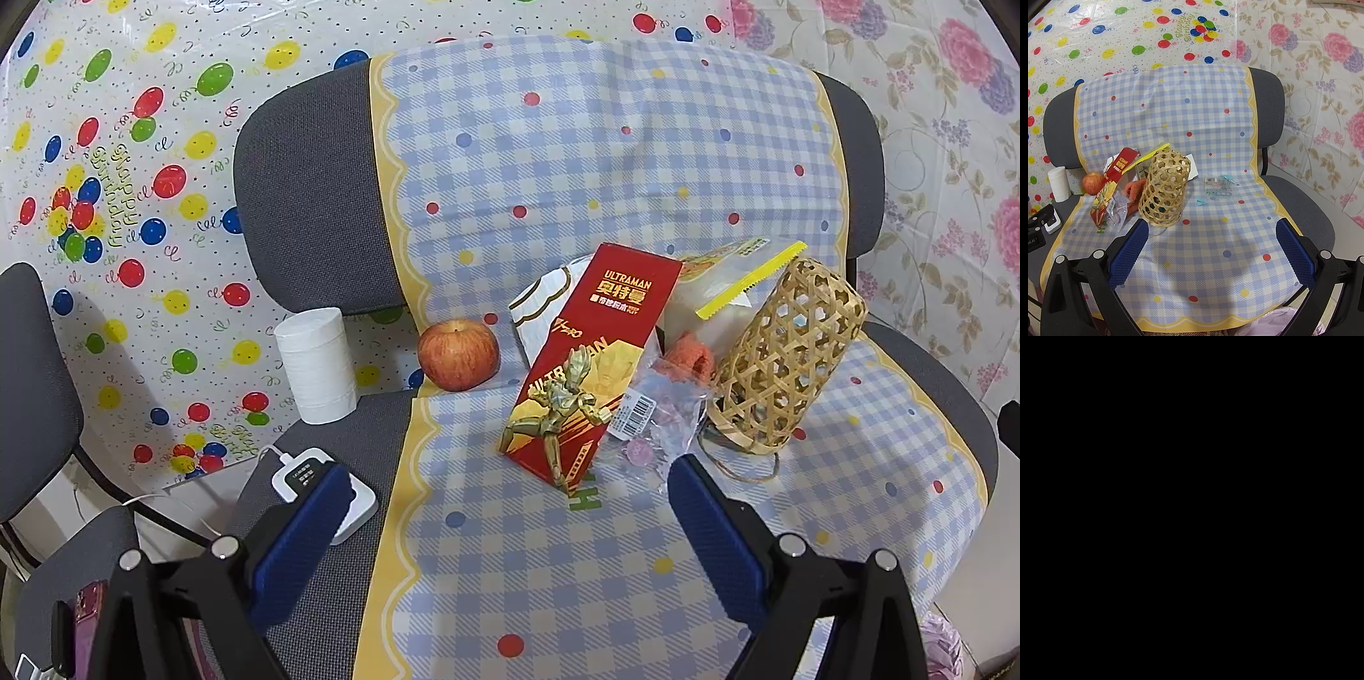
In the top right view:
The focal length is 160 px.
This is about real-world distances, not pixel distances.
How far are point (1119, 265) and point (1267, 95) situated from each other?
53.2 cm

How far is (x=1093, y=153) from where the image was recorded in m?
0.428

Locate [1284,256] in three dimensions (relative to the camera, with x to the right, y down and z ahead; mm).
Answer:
(160, 163, 224)

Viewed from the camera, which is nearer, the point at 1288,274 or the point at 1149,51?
the point at 1288,274

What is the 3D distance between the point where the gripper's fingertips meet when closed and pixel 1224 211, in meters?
0.239

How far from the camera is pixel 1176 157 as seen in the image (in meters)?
0.264

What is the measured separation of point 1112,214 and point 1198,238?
0.195 meters

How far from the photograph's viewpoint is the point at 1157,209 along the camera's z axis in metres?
0.275

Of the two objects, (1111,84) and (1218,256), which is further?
(1111,84)

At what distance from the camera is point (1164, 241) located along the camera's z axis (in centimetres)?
27.0

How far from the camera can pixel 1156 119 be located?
431mm

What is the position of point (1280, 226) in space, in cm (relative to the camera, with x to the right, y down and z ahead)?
(5.7, 4.0, 9.3)

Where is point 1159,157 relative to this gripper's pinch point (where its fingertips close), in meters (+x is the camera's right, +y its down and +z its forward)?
(-0.072, -0.060, 0.124)

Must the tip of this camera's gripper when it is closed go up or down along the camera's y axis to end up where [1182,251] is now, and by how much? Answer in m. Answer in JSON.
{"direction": "down", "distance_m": 0.105}

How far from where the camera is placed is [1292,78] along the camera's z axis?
0.436m

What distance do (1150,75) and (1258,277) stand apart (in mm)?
552

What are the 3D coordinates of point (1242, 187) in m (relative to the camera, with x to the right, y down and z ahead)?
(0.133, 0.055, 0.440)

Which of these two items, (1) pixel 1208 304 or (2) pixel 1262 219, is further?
(2) pixel 1262 219

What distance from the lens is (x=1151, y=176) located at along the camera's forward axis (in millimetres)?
267

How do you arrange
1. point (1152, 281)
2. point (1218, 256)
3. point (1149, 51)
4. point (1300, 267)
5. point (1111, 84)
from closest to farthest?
point (1300, 267)
point (1152, 281)
point (1218, 256)
point (1111, 84)
point (1149, 51)

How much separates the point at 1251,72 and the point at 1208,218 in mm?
454

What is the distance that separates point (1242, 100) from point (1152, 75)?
0.921ft

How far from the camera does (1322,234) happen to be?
0.799ft

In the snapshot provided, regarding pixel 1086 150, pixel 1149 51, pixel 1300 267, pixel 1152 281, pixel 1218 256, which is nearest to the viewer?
pixel 1300 267

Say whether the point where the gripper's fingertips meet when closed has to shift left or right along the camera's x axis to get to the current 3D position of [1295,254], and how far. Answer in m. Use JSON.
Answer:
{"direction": "right", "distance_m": 0.040}

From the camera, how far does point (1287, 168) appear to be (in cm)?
57.8

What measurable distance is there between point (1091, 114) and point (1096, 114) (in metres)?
0.022
